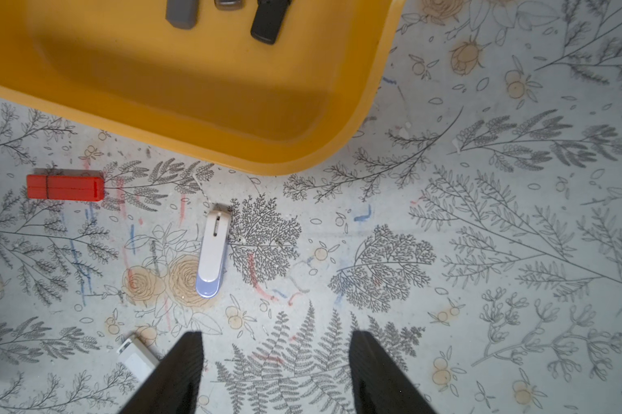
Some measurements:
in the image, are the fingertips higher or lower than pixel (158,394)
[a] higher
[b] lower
[a]
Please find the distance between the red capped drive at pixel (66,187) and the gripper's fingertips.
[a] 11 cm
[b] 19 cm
[b]
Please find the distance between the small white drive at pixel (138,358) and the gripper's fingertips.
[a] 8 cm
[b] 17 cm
[b]
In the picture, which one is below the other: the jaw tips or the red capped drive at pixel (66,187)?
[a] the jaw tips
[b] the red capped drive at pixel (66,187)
[a]
